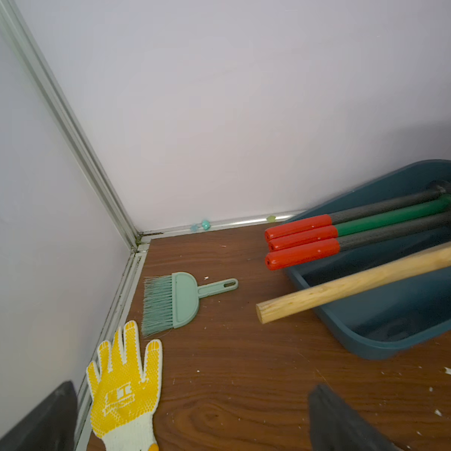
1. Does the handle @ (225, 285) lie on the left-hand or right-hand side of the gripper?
right
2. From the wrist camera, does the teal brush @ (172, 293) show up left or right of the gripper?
left
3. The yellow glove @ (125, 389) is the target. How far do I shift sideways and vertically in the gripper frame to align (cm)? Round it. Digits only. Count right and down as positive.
(-10, 28)
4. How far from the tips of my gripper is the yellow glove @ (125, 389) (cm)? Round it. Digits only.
36
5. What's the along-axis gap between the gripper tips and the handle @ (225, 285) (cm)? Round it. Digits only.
34
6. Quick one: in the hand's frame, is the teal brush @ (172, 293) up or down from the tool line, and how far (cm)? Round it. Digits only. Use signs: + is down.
22
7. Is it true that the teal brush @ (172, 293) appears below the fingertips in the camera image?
no
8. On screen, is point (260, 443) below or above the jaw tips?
below
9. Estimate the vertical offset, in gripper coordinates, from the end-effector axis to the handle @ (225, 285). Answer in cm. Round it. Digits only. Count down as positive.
20
